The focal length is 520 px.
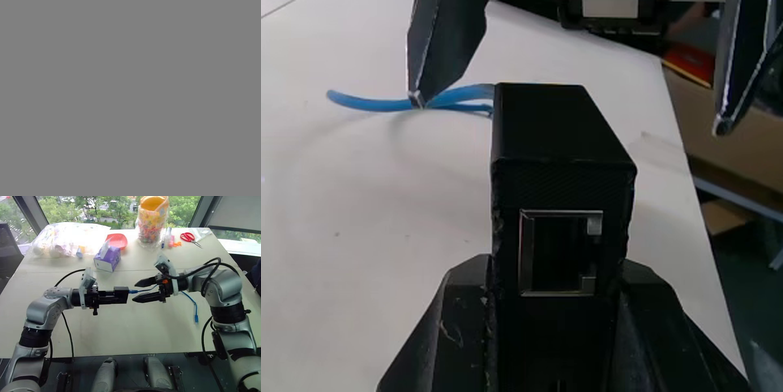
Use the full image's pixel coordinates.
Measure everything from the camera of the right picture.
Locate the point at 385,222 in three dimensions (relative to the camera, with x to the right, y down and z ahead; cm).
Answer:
(-7.6, 1.5, 28.1)

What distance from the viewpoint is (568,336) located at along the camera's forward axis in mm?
81

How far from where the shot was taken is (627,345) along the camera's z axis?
0.244 feet

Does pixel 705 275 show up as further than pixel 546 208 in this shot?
Yes

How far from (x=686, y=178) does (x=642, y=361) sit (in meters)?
0.408

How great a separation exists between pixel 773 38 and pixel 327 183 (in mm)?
246

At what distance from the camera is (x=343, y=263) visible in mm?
248

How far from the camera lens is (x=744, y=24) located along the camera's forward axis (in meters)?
0.112

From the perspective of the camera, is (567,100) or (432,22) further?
(432,22)

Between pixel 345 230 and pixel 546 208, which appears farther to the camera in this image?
pixel 345 230

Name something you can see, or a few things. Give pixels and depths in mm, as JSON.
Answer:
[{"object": "empty port", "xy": [561, 250], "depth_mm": 78}]

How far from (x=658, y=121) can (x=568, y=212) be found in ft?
1.579

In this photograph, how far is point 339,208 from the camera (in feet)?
0.914

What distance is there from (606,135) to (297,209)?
0.225m

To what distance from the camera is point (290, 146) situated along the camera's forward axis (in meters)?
0.307

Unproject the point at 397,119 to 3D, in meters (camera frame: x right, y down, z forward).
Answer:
(-0.090, -0.055, 0.369)

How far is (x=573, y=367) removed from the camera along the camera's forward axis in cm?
8.2

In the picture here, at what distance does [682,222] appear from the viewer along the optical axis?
0.389 meters
